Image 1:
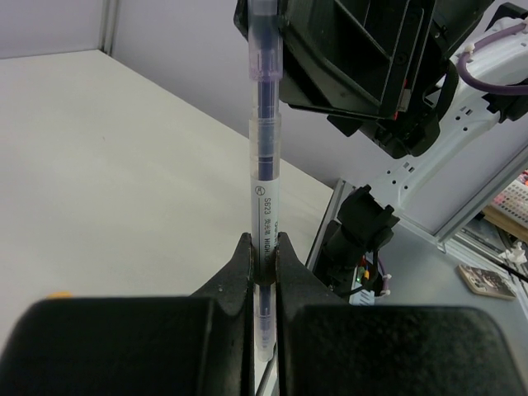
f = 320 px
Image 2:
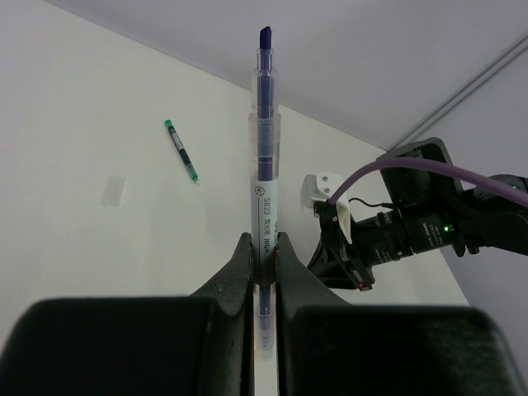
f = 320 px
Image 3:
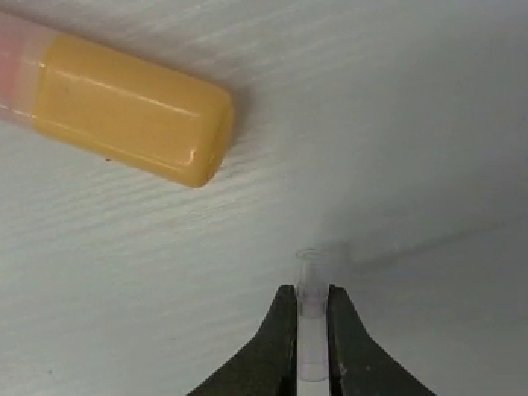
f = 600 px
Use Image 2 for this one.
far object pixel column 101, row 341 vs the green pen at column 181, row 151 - The green pen at column 181, row 151.
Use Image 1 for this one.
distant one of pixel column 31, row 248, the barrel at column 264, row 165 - Pixel column 31, row 248.
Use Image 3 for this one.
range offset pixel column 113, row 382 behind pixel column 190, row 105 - 5 cm.
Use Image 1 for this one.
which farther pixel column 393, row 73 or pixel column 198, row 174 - Pixel column 198, row 174.
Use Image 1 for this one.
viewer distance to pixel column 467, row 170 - 73 cm.
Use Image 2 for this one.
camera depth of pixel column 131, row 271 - 34 cm.
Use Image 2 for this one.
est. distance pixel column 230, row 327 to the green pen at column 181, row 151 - 46 cm.
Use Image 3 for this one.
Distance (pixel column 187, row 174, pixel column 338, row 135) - 4 cm.
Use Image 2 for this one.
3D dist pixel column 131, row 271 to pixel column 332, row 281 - 24 cm.
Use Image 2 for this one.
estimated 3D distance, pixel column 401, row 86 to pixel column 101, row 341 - 94 cm.
